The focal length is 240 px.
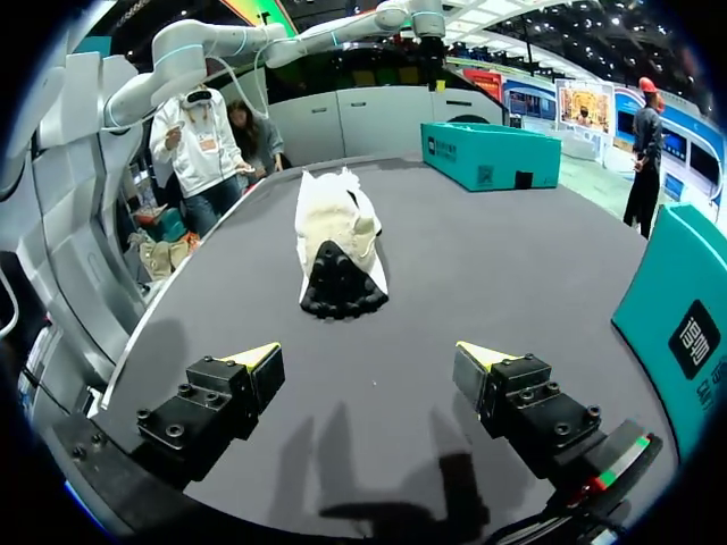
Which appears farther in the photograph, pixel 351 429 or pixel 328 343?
pixel 328 343

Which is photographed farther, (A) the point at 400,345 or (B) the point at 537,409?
(A) the point at 400,345

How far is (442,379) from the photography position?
0.535 ft

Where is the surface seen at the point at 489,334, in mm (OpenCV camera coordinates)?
(108, 65, 190)

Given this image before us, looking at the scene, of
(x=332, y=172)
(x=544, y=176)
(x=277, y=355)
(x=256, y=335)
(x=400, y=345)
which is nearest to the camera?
(x=277, y=355)

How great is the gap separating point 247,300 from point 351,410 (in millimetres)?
195

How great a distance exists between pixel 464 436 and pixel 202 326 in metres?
0.296

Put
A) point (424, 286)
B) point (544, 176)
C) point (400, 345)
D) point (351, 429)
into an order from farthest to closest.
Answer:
point (544, 176) > point (424, 286) > point (400, 345) > point (351, 429)

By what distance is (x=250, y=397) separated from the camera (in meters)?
0.075

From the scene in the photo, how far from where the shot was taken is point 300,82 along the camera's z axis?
2046 mm

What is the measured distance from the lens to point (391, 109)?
2225 millimetres

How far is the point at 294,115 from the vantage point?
213.7 cm

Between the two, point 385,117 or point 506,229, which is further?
point 385,117

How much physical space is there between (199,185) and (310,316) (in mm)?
1221

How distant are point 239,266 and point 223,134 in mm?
1228

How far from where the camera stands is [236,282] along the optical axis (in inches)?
12.21

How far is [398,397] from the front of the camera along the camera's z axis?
0.156 meters

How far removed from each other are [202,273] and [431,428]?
0.406m

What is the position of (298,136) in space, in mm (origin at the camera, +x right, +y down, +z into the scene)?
(-760, -1342, 2268)

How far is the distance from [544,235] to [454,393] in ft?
0.992

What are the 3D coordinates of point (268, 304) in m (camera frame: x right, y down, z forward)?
(-0.117, 0.051, 0.262)

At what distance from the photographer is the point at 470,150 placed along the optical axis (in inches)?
17.43

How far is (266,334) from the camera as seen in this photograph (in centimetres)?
22.4
